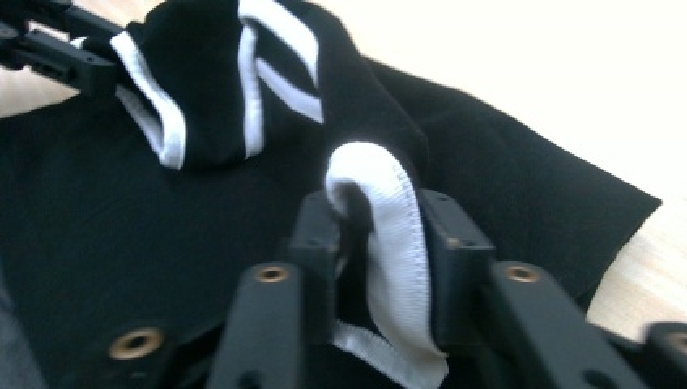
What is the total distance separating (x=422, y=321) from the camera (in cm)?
8.1

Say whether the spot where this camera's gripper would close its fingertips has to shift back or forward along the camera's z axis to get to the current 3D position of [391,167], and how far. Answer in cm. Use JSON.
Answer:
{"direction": "back", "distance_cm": 2.7}

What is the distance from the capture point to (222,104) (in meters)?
0.203

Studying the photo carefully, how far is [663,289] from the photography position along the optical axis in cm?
14.6

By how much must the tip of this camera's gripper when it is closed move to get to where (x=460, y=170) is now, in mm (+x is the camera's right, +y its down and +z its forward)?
(54, -19, 74)

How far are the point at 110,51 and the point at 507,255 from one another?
243mm

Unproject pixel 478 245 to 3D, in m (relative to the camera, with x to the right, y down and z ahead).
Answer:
(0.028, 0.011, 0.073)

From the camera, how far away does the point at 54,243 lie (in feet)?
0.618

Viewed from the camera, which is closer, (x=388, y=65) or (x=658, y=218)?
(x=658, y=218)

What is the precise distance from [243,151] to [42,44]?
113 millimetres

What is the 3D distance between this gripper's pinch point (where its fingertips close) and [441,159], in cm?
9.7

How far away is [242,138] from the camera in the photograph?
8.13 inches

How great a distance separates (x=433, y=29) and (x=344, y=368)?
0.900 ft

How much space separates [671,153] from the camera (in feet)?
0.626

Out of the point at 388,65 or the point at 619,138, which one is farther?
the point at 388,65

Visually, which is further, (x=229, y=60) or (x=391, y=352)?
(x=229, y=60)

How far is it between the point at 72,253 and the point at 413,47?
266 millimetres

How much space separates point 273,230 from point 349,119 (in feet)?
0.243

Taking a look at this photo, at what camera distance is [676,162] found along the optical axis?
0.611 feet

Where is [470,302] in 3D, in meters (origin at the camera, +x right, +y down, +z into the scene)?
(0.027, 0.023, 0.074)

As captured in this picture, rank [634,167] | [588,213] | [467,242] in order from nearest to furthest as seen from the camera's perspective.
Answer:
[467,242] → [588,213] → [634,167]

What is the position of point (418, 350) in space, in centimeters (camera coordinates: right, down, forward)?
(1.9, 4.0, 8.9)

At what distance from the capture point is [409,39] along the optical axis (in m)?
0.287

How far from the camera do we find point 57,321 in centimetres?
16.2

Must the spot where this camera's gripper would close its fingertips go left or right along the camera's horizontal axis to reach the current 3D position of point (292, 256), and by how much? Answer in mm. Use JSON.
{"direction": "left", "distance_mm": 19}

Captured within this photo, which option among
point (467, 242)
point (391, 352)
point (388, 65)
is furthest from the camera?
point (388, 65)

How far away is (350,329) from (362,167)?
0.056 m
